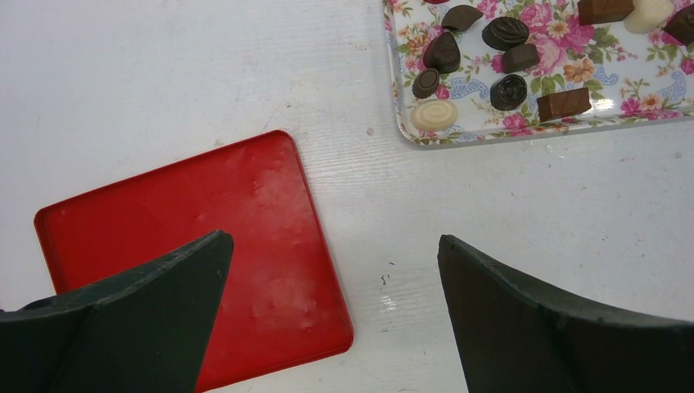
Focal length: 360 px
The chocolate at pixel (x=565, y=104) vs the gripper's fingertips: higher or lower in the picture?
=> higher
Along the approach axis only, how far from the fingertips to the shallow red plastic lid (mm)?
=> about 127 mm
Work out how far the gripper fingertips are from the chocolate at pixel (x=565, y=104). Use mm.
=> about 249 mm
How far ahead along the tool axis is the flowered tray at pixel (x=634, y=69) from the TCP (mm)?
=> about 193 mm
